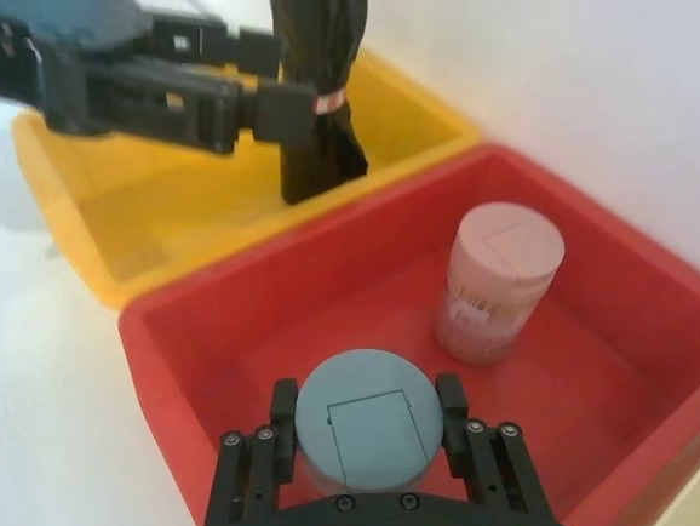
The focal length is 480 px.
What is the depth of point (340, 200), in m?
0.252
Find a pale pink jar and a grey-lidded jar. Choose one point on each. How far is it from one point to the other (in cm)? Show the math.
Pale pink jar: at (497, 285), depth ≈ 21.4 cm
Grey-lidded jar: at (368, 418), depth ≈ 16.0 cm
Difference across the image ≈ 7.5 cm
Depth difference = 21.4 - 16.0 = 5.4 cm
Distance = √(difference across the image² + depth difference²) = √(7.5² + 5.4²) = 9.2 cm
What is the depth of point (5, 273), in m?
0.300
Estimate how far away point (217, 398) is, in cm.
25.1
